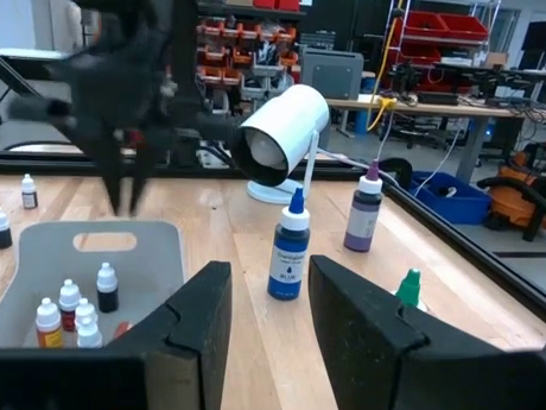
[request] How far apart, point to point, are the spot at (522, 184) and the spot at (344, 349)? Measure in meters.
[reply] 2.6
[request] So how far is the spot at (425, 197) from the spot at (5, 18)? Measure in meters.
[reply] 4.3
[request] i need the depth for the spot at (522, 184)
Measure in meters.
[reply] 2.3
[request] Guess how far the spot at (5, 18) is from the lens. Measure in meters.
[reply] 3.6
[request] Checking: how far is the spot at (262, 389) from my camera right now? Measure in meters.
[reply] 0.3
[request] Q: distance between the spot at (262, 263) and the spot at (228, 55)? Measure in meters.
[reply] 1.8
